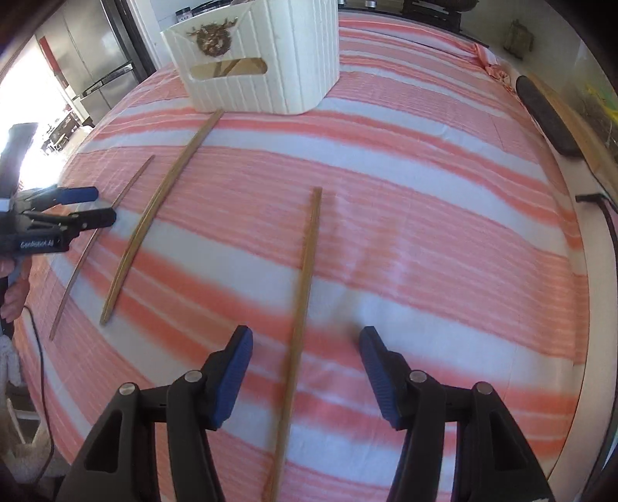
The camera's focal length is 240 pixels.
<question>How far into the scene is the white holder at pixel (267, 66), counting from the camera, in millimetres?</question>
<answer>144 mm.</answer>
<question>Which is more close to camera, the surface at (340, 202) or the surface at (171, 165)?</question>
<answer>The surface at (340, 202).</answer>
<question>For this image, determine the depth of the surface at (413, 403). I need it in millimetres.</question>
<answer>63 mm.</answer>
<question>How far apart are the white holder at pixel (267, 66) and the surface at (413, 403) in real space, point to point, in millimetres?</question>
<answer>239 mm.</answer>
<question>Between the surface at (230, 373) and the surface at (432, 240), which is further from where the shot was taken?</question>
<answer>The surface at (432, 240).</answer>
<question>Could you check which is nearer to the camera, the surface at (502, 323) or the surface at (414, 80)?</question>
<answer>The surface at (502, 323).</answer>
